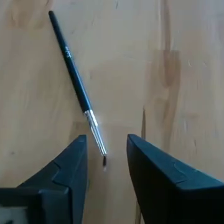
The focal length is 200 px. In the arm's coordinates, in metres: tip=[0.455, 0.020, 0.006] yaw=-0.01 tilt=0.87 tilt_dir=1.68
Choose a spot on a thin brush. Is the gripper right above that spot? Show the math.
Thin brush: at (77, 87)
Spot straight below the gripper: (112, 152)
Gap right in the image ≈ -0.021 m
Gap up in the image ≈ 0.046 m
Image right, in the arm's axes = (cos(yaw), sin(yaw)) = (cos(-0.01), sin(-0.01)) = (1.000, -0.010)
Image up, in the arm's axes = (-sin(yaw), cos(yaw)) = (0.010, 1.000)
Move = gap right × image right + gap up × image up = -0.021 × (1.000, -0.010) + 0.046 × (0.010, 1.000) = (-0.021, 0.046) m
New position = tip + move = (0.455, 0.020) + (-0.021, 0.046) = (0.434, 0.066) m
Distance to move = √((-0.021)² + 0.046²) = 0.051 m
Lined up (within 0.02 m)? 0.051 ≥ 0.02, so no
